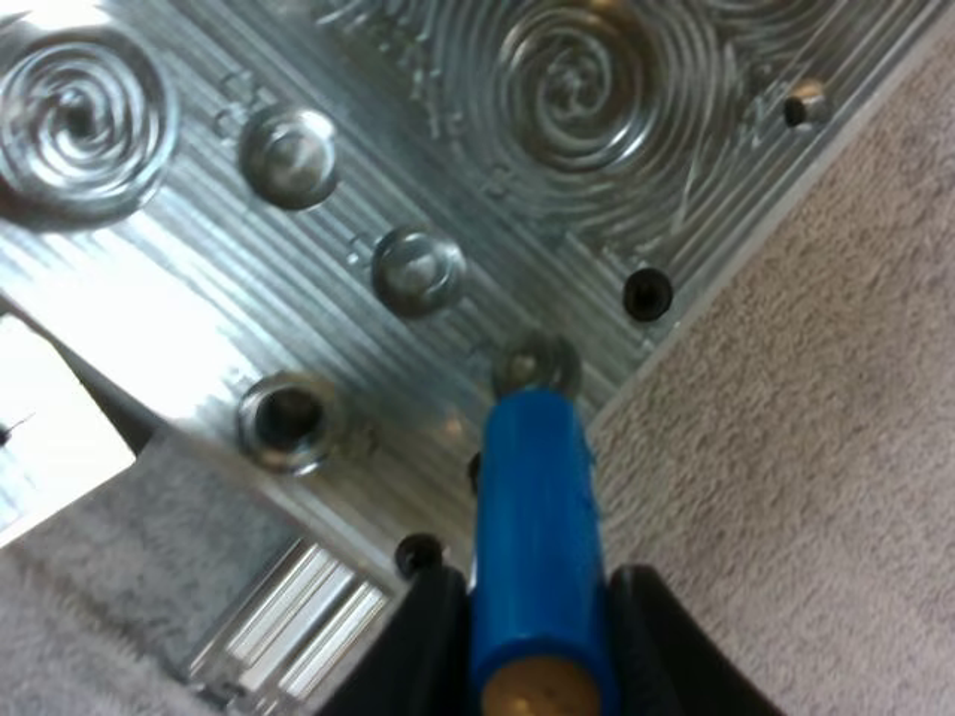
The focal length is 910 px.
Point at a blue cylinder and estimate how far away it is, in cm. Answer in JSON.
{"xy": [539, 595], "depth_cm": 9.3}
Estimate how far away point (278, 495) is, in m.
0.172
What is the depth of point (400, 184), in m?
0.166
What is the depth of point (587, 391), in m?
0.180
